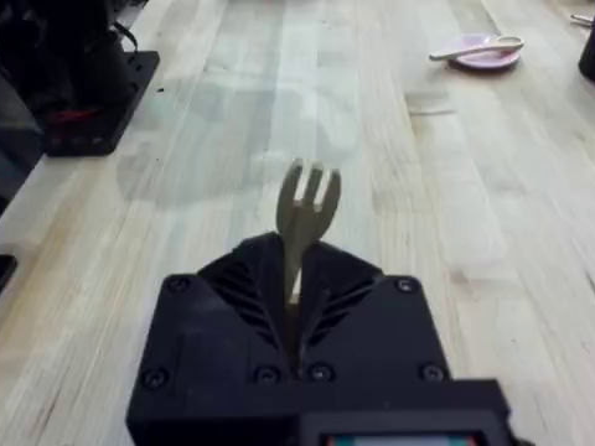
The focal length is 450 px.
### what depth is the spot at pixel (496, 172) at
38 cm

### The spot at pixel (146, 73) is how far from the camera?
52 cm

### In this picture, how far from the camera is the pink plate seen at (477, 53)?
50 cm

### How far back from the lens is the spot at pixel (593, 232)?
33 cm

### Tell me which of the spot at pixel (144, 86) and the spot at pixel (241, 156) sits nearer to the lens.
The spot at pixel (241, 156)

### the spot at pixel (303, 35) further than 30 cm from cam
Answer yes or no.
Yes

